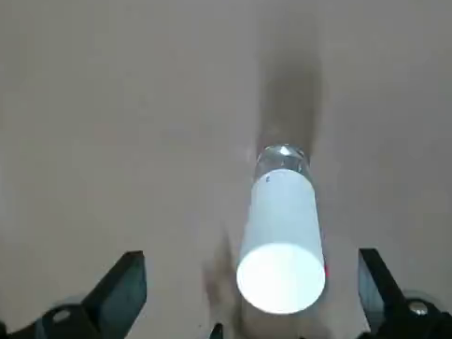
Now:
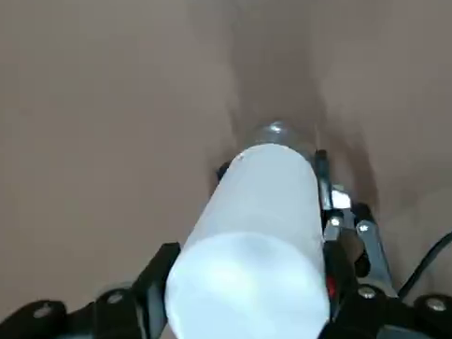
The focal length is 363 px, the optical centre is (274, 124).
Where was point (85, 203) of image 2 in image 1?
[133, 190]
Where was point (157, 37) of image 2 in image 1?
[199, 76]
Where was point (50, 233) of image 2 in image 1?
[104, 210]
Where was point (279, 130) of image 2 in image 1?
[285, 151]
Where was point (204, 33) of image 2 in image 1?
[235, 76]
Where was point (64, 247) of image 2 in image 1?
[114, 221]
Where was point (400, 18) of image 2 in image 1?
[381, 79]
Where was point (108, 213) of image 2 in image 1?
[150, 199]
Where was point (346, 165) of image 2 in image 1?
[331, 179]
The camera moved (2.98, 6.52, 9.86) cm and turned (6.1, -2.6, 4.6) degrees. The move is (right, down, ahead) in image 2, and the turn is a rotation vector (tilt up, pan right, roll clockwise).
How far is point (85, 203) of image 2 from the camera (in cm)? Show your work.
In image 1: (133, 190)
Lens distortion: small
Corrected for the turn = (133, 190) rotated by (-6.1, 2.6, -4.6) degrees = (155, 240)
Disparity in x = 155 - 85 = 70 px
Pixels from centre = 155 - 274 = -119 px
Depth = (focal length * move right - pixels from centre * move ahead) / disparity = (363 * 2.98 - (-119) * 9.86) / 70 = (1081.74 - (-1173.34)) / 70 = 2255.08 / 70 = 32.2 cm
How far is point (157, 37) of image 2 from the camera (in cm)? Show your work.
In image 1: (199, 76)
Lens distortion: small
Corrected for the turn = (199, 76) rotated by (-6.1, 2.6, -4.6) degrees = (215, 121)
Disparity in y = 121 - 37 = 84 px
Pixels from centre = 121 - 124 = -3 px
Depth = (focal length * move down - pixels from centre * move ahead) / disparity = (363 * 6.52 - (-3) * 9.86) / 84 = (2366.76 - (-29.58)) / 84 = 2396.34 / 84 = 28.5 cm
